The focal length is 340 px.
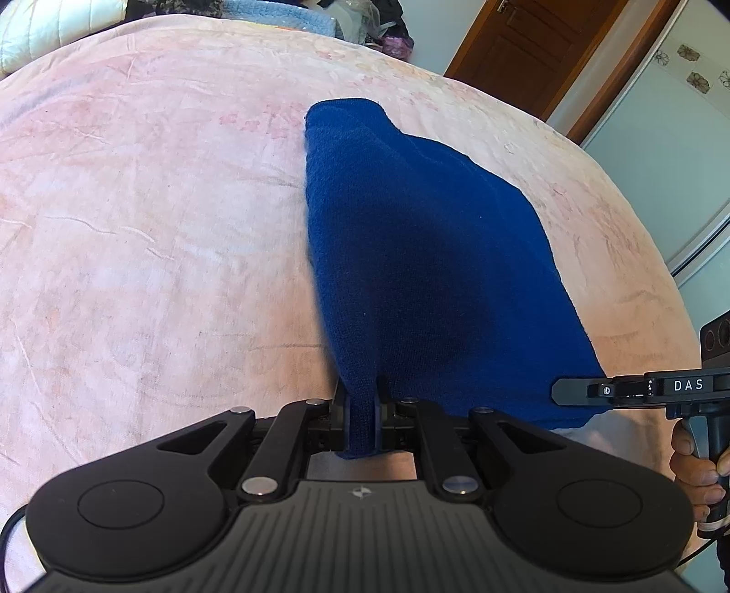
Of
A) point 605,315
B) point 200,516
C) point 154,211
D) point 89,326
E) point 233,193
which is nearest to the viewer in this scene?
point 200,516

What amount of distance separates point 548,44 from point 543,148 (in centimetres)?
208.9

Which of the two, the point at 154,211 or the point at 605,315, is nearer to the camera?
the point at 154,211

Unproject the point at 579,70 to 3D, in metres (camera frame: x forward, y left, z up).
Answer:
(1.716, -1.643, 1.751)

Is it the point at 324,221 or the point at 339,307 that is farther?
the point at 324,221

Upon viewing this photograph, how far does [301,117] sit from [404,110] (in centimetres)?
17.3

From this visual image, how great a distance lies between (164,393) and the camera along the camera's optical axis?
0.139 meters

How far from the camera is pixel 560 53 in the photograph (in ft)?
5.397

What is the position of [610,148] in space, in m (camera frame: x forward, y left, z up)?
(1.063, -1.071, 0.663)

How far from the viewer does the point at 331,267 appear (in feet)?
0.513

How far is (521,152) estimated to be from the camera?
0.482m

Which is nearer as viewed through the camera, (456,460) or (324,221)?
(456,460)

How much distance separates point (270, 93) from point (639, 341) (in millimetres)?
526

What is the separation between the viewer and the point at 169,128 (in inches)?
9.22

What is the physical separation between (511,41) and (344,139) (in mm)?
2460

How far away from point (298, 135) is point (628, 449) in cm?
41.8

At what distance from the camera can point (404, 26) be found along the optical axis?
1.534 m

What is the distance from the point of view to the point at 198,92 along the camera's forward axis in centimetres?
27.5

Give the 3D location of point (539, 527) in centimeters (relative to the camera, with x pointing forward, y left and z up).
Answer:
(4.3, -3.1, -3.8)

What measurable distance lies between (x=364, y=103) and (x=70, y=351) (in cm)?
28.6

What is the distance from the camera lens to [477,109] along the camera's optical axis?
0.529m

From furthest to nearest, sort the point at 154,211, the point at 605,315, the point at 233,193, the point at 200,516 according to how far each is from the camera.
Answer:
the point at 605,315 → the point at 233,193 → the point at 154,211 → the point at 200,516

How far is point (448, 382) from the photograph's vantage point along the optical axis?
161 millimetres
